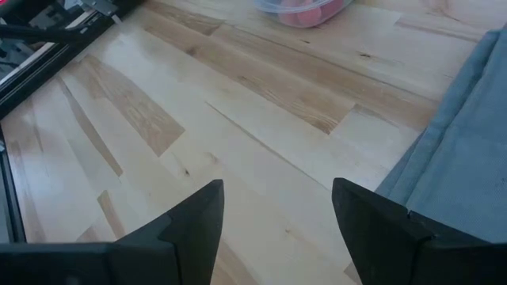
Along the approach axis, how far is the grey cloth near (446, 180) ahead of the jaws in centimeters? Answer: 6.8
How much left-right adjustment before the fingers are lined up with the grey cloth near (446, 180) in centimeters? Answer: right by 12.8
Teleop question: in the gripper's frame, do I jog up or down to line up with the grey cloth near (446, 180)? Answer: down
